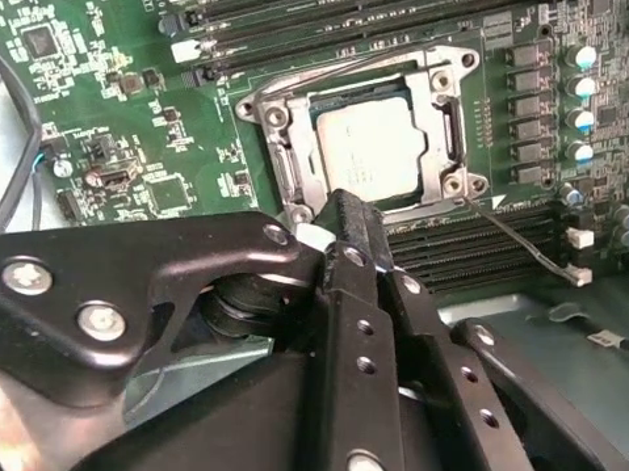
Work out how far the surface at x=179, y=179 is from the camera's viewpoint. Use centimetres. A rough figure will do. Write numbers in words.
twenty-four centimetres
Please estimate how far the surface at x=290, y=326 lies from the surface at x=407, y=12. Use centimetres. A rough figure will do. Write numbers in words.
fifteen centimetres
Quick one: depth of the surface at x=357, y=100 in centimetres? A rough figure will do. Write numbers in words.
twenty-two centimetres
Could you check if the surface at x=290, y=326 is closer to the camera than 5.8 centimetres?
no
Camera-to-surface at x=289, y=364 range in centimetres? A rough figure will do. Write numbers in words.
eight centimetres
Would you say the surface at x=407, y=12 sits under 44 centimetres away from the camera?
yes
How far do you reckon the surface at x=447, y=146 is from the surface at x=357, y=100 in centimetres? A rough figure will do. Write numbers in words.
four centimetres
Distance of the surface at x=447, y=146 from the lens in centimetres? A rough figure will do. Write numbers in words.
twenty-three centimetres
